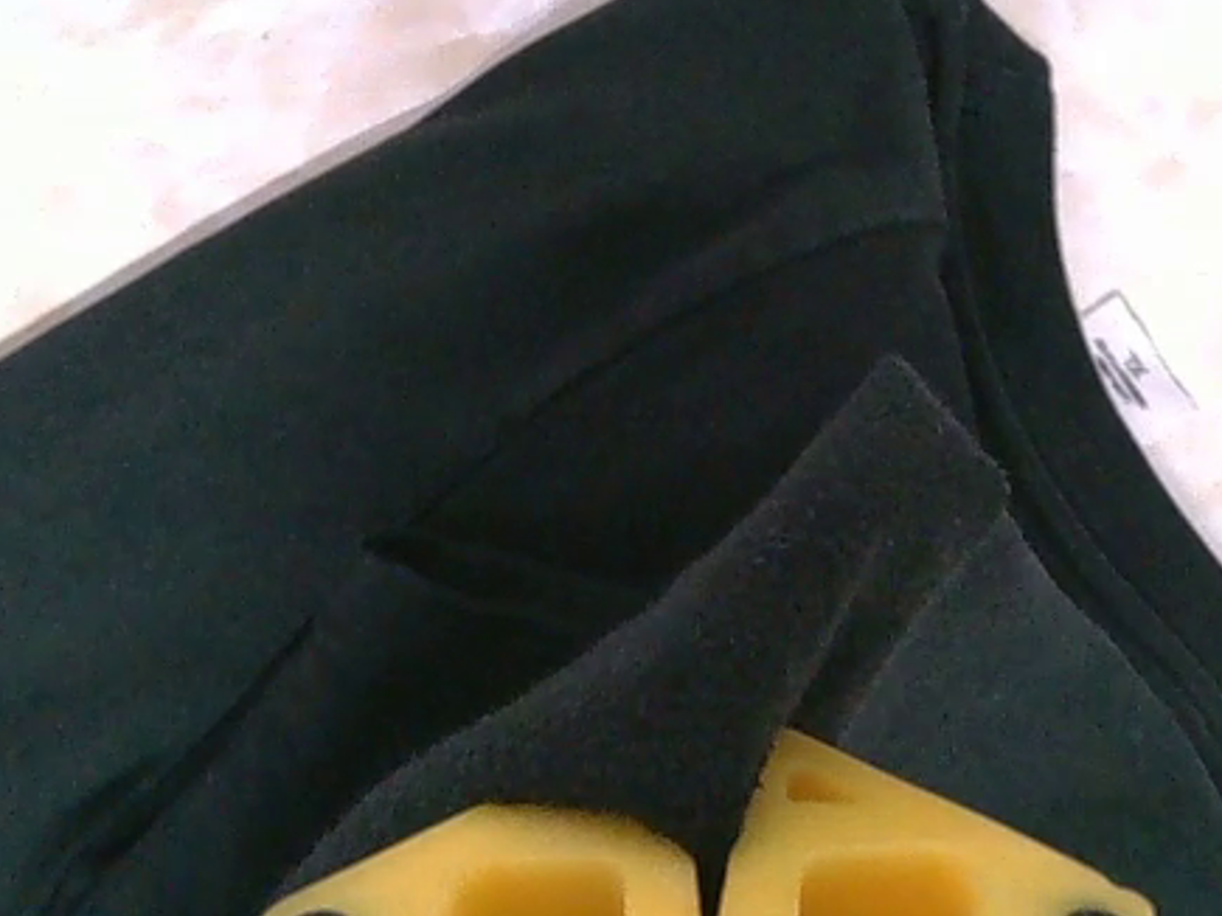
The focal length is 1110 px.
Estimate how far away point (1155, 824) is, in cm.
20.6
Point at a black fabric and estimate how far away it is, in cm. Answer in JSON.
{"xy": [293, 507], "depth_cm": 21.0}
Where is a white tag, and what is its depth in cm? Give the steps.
Location: (1144, 386)
Opposite edges: (1091, 308), (1167, 419)
Apparent span = √((1167 - 1091)² + (419 - 308)²) = 135 px
Real span ≈ 2.9 cm
Distance = focal length · real span / apparent span = 1110 · 2.9 / 135 = 23.8 cm
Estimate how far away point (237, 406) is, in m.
0.213
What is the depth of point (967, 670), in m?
0.203
